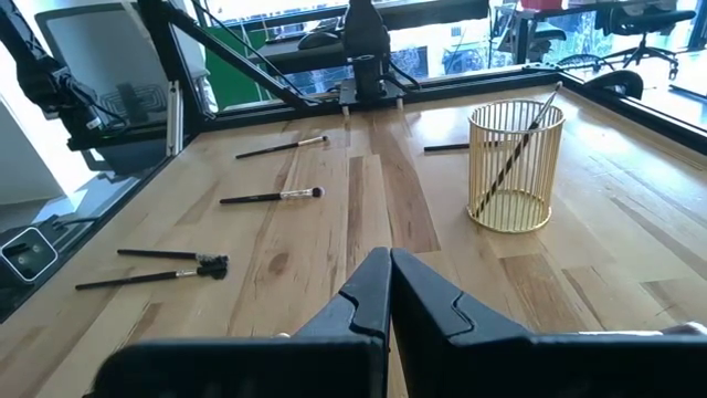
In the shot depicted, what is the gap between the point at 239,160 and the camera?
574 mm

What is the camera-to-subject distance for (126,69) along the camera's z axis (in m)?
1.518

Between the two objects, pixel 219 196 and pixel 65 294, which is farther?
pixel 219 196

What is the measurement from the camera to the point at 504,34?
315.1cm

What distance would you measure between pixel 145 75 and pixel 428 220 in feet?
5.393

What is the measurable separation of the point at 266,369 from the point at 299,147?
569 millimetres

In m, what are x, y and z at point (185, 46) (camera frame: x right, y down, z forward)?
(-0.338, -0.295, 0.681)

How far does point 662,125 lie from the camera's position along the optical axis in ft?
1.493

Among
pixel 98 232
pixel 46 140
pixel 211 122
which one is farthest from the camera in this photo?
pixel 46 140

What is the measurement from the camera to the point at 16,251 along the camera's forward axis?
1.186ft

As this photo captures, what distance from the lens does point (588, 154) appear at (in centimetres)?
43.9

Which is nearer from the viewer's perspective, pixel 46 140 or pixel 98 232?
pixel 98 232

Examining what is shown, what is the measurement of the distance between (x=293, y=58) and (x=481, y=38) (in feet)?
8.564

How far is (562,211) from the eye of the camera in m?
0.347

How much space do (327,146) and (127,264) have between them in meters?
0.319

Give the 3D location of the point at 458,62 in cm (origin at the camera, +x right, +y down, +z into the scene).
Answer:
(89.5, -127.0, 327.1)

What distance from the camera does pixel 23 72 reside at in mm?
615
